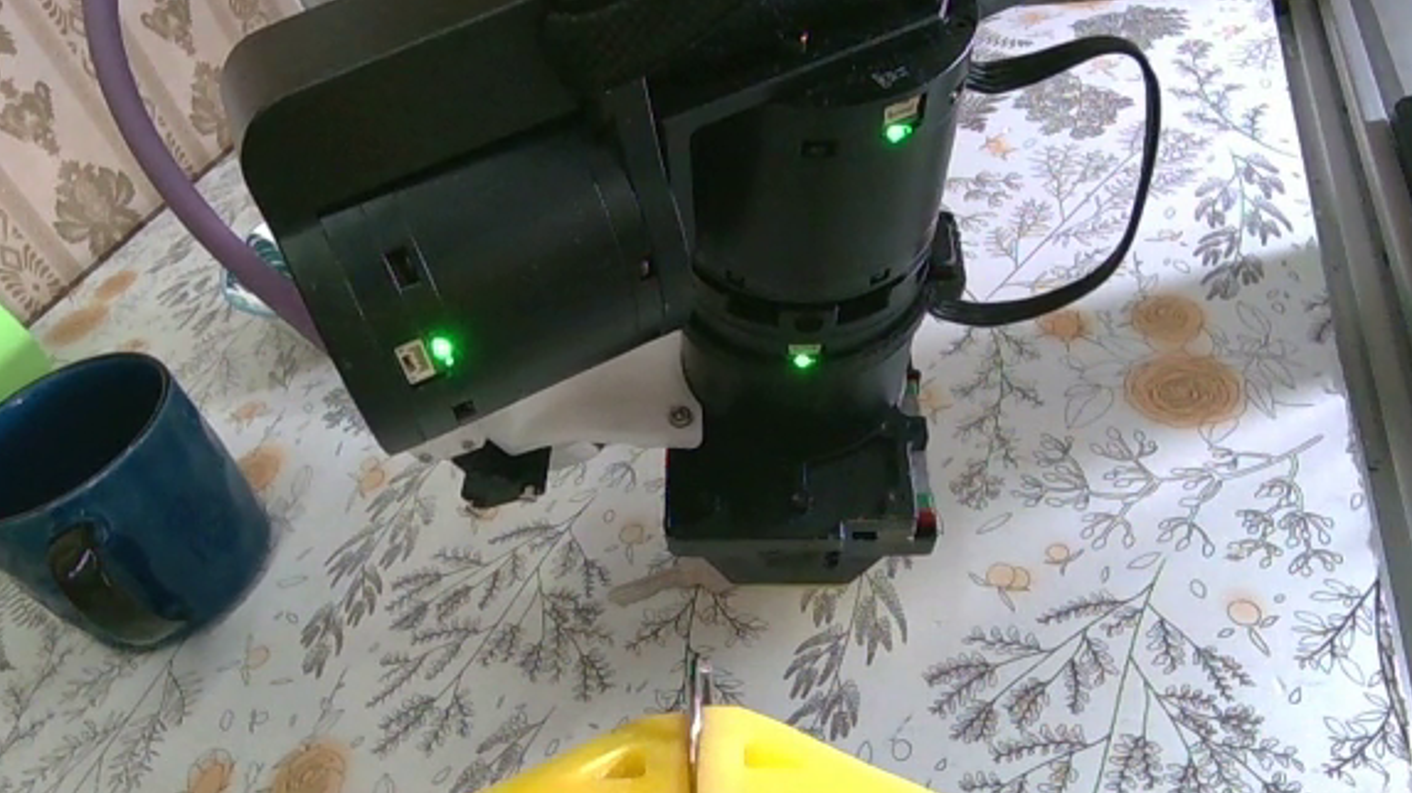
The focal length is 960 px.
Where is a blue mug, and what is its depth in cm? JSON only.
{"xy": [92, 483], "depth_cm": 31.8}
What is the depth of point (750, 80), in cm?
15.2
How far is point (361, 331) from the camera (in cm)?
14.3
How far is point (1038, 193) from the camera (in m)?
0.456
